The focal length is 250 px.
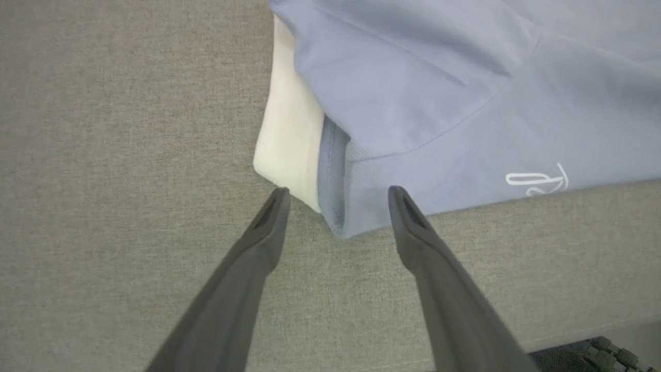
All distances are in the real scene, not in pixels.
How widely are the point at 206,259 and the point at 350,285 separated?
82 mm

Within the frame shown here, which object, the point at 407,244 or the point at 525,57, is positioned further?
the point at 525,57

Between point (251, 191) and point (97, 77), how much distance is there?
0.382 ft

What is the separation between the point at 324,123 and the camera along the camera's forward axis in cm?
14.0

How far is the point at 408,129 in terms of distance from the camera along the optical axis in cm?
13.7

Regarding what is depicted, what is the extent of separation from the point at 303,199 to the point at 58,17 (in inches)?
7.80

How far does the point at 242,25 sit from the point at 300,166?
0.308 ft

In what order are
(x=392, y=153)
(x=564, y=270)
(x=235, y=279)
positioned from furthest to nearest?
(x=564, y=270) → (x=392, y=153) → (x=235, y=279)

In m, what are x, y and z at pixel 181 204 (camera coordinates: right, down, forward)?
(-0.083, 0.016, 0.139)

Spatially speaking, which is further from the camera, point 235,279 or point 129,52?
point 129,52

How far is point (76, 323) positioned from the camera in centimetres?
13.4

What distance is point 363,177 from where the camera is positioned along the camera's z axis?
12.9 cm

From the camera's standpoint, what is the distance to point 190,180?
5.53 inches

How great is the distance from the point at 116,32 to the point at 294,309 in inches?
7.80

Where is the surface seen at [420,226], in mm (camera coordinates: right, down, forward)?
(31, 17, 85)

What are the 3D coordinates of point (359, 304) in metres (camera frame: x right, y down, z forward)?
(0.018, 0.074, 0.144)

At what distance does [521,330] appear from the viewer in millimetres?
155

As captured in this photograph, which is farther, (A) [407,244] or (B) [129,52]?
(B) [129,52]

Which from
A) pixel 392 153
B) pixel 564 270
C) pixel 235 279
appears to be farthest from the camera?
pixel 564 270

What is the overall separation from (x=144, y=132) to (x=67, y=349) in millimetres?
135

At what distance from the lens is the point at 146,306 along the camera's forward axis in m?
0.136

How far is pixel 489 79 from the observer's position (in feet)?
0.471

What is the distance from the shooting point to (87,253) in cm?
13.5
